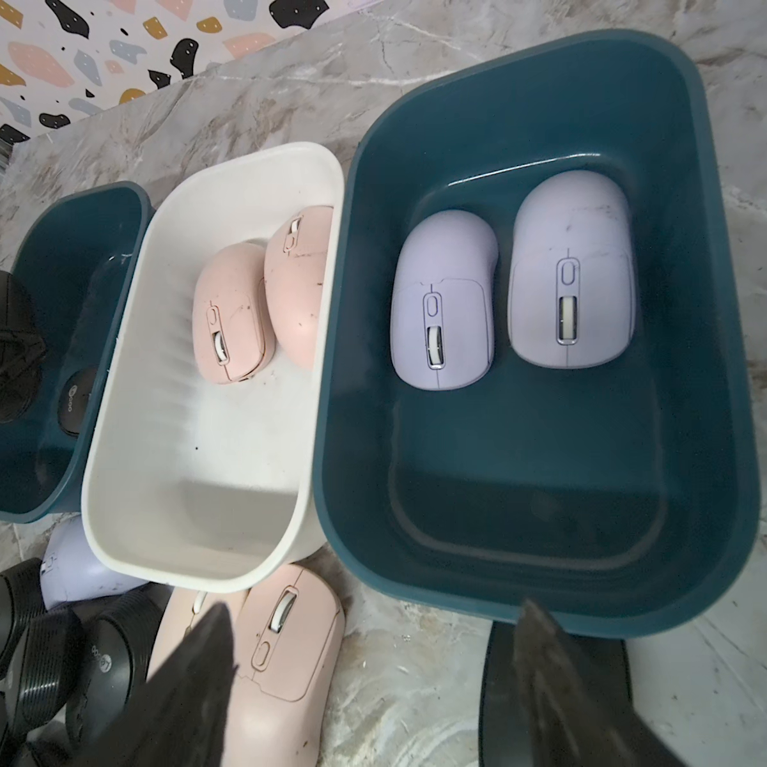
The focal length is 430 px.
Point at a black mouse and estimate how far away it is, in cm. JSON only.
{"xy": [75, 392], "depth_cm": 34.1}
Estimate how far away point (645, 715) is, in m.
0.18
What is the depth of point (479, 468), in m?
0.23
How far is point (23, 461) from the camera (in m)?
0.37
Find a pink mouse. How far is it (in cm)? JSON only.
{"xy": [233, 333], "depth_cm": 29.2}
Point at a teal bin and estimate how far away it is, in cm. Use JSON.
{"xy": [570, 488], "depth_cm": 20.9}
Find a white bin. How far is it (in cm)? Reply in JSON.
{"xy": [199, 512], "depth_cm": 30.0}
